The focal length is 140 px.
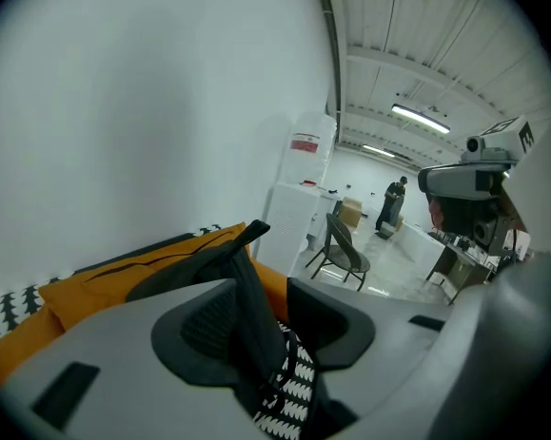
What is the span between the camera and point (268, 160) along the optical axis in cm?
85.7

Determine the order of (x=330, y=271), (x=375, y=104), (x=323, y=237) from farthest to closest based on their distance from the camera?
(x=375, y=104), (x=323, y=237), (x=330, y=271)

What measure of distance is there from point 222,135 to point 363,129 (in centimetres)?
570.2

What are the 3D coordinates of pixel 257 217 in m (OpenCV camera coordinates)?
(-0.126, -0.019, 0.999)

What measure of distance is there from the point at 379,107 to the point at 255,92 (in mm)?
4012

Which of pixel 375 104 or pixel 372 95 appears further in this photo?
pixel 375 104

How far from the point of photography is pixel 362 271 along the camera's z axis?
109.5 centimetres

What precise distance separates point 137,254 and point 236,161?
518mm

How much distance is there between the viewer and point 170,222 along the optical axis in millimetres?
407

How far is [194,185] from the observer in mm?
446

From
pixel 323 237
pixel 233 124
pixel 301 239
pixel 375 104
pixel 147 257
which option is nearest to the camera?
pixel 147 257

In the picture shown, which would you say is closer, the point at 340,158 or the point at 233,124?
the point at 233,124

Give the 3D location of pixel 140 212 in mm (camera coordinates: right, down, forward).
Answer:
(-369, -15, 301)

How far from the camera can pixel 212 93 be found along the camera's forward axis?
346 mm

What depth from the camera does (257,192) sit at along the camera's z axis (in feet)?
2.868

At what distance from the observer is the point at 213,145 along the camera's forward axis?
0.451 m

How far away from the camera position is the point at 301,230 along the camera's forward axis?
37.84 inches

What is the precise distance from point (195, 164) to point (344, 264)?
1.243 m

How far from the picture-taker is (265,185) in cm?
94.7

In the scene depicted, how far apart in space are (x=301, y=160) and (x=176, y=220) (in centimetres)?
78.7

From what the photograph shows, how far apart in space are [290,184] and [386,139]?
18.693ft

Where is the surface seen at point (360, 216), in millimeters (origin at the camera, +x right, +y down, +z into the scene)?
(2639, -92, 4181)

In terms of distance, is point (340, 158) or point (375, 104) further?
point (340, 158)
